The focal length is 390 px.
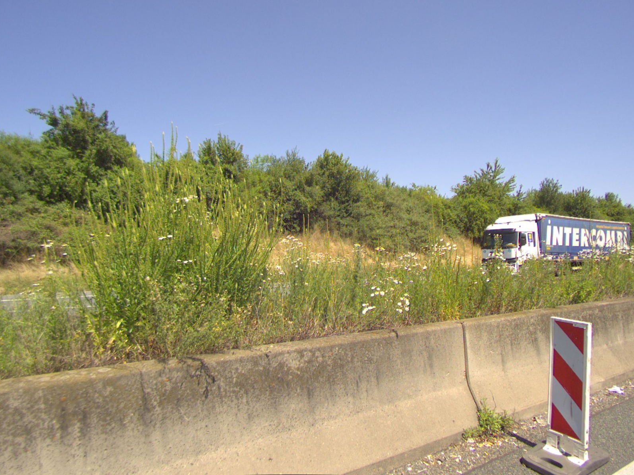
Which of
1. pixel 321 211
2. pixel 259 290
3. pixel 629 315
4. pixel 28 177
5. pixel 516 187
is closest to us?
pixel 259 290

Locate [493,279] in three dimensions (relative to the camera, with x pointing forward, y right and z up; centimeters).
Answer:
(437, 192, -44)

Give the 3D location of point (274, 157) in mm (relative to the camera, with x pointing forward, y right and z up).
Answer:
(32666, -3611, 6470)

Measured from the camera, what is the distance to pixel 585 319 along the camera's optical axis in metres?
4.59

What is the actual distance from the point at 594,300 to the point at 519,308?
158 centimetres

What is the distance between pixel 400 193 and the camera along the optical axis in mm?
40273

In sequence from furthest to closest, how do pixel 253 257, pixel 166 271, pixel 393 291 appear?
pixel 393 291 > pixel 253 257 > pixel 166 271

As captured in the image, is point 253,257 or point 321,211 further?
point 321,211

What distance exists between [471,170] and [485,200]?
6.98m

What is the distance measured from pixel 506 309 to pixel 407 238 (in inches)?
1275

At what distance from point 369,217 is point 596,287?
29.3m

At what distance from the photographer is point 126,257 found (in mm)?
2368

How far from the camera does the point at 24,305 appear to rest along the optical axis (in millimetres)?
10449

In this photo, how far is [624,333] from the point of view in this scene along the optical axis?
507cm

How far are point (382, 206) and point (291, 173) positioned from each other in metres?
9.33

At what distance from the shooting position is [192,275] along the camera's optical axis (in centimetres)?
261

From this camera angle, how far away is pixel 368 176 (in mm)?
38739

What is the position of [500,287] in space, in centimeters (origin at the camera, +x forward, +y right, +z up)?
(433, 197, -52)

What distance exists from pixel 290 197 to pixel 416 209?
13.6 meters

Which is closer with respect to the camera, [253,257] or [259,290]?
[253,257]

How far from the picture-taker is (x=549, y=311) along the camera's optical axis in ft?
13.5

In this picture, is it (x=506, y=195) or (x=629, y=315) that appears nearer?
(x=629, y=315)

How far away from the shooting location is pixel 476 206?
140 ft
